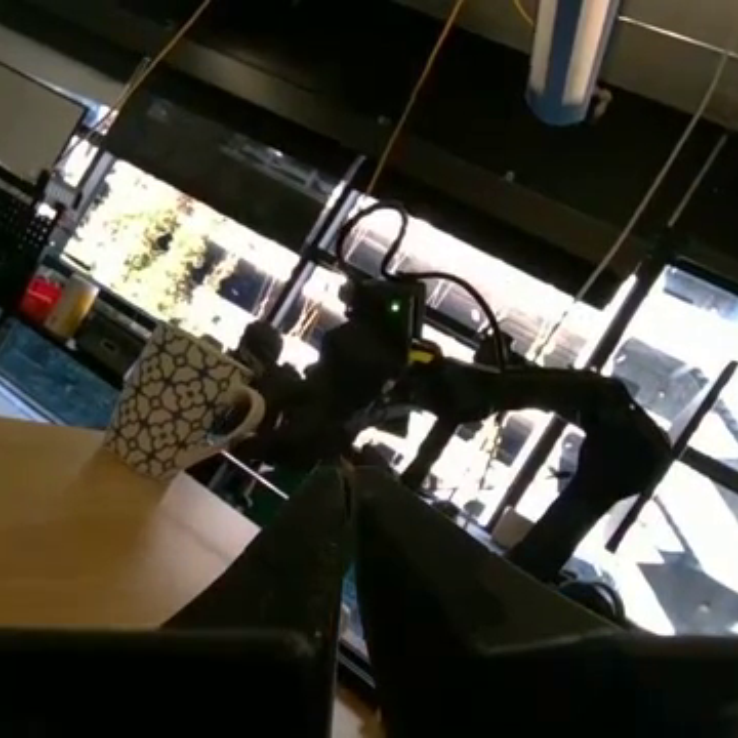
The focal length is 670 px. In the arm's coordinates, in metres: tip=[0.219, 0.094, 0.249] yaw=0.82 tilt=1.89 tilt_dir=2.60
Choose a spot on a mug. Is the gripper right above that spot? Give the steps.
Mug: pixel (185, 382)
Where the gripper would land: below the image
Gap right in the image ≈ -0.082 m
Gap up in the image ≈ 0.375 m
Image right, in the arm's axes = (cos(yaw), sin(yaw)) = (cos(0.82), sin(0.82)) = (0.682, 0.731)
Image up, in the arm's axes = (-sin(yaw), cos(yaw)) = (-0.731, 0.682)
Move = gap right * image right + gap up * image up = -0.082 * (0.682, 0.731) + 0.375 * (-0.731, 0.682) = (-0.330, 0.196) m
Target = tip + move = (0.219, 0.094) + (-0.330, 0.196) = (-0.111, 0.290) m
Length of the move = sqrt((-0.330)^2 + 0.196^2) = 0.384 m
Lined up (within 0.02 m)? 0.384 >= 0.02, so no
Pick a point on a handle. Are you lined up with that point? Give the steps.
Handle: pixel (195, 454)
Where the gripper would land: below the image
Gap right in the image ≈ -0.049 m
Gap up in the image ≈ 0.394 m
Image right, in the arm's axes = (cos(yaw), sin(yaw)) = (cos(0.82), sin(0.82)) = (0.682, 0.731)
Image up, in the arm's axes = (-sin(yaw), cos(yaw)) = (-0.731, 0.682)
Move = gap right * image right + gap up * image up = -0.049 * (0.682, 0.731) + 0.394 * (-0.731, 0.682) = (-0.321, 0.233) m
Target = tip + move = (0.219, 0.094) + (-0.321, 0.233) = (-0.102, 0.327) m
Length of the move = sqrt((-0.321)^2 + 0.233^2) = 0.397 m
Lined up (within 0.02 m)? 0.397 >= 0.02, so no
